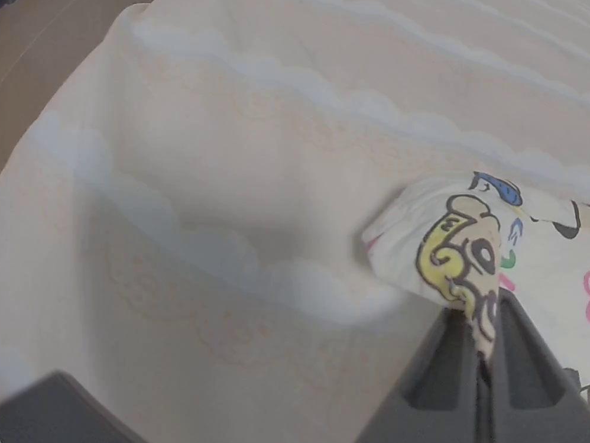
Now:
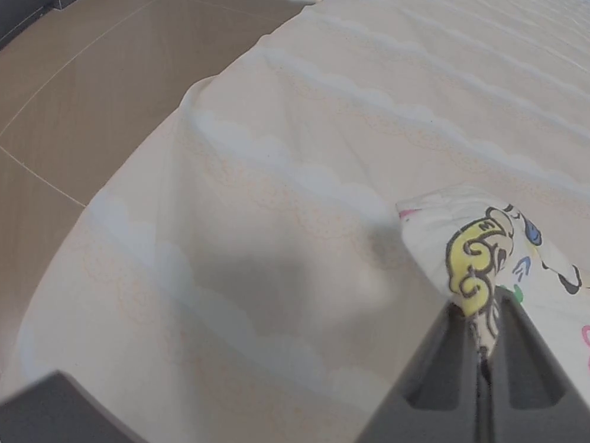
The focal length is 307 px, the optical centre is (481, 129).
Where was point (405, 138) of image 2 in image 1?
[356, 28]
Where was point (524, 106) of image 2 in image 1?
[486, 10]
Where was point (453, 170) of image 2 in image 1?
[410, 57]
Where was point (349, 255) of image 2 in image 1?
[289, 133]
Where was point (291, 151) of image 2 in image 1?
[230, 42]
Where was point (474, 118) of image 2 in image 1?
[432, 16]
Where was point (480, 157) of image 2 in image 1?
[439, 48]
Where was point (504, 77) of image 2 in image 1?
out of view
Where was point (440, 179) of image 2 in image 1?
[395, 64]
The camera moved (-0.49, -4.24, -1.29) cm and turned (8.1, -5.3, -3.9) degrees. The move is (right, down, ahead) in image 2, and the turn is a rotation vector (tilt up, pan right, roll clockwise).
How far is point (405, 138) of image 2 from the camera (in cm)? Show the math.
Same point in image 1: (356, 28)
Lens distortion: too large to triangulate
Estimated depth ≈ 18.6 cm
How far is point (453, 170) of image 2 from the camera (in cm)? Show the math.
Same point in image 1: (410, 57)
Lens distortion: small
Corrected for the turn = (410, 57) rotated by (-8.1, 5.3, 3.9) degrees = (444, 99)
Parallax in y = 99 - 170 = -71 px
Pixels from centre = 99 - 129 = -30 px
Depth = (focal length · move down - pixels from centre · move ahead) / parallax = (307 · (-4.24) - (-30) · (-1.29)) / (-71) = (-1301.68 - 38.7) / (-71) = -1340.38 / (-71) = 18.9 cm
